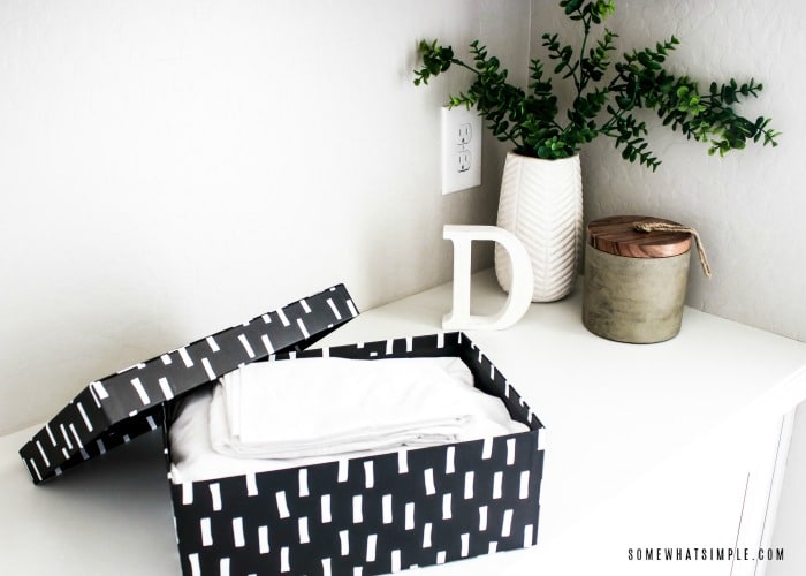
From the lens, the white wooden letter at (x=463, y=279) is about 1.36 m away.
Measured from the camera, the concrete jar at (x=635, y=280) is 1.31 m away.
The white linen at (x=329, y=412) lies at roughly 1.04 m from the camera.
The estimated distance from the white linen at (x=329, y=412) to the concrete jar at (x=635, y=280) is 0.44 m.
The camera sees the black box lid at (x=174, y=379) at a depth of 1.02 m.
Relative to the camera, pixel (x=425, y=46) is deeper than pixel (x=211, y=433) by 0.35 m.
